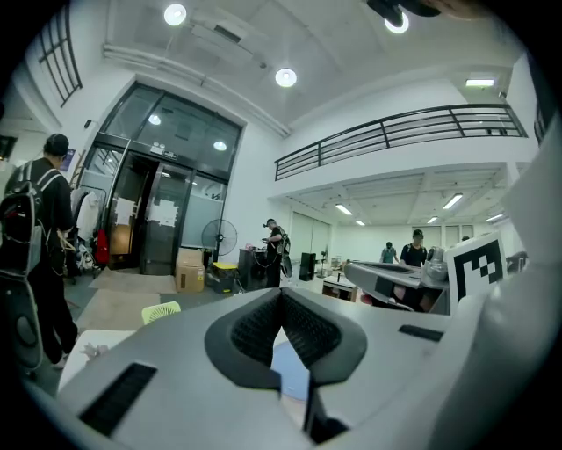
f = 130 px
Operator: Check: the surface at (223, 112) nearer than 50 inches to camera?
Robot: no
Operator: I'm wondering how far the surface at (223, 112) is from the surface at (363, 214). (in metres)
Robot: 6.339 metres
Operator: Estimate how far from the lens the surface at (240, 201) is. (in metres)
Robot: 3.569 metres
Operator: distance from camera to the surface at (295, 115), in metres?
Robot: 3.767 metres
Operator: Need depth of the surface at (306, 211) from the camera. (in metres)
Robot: 5.635 metres
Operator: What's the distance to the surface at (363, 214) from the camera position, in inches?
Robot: 200.6 inches
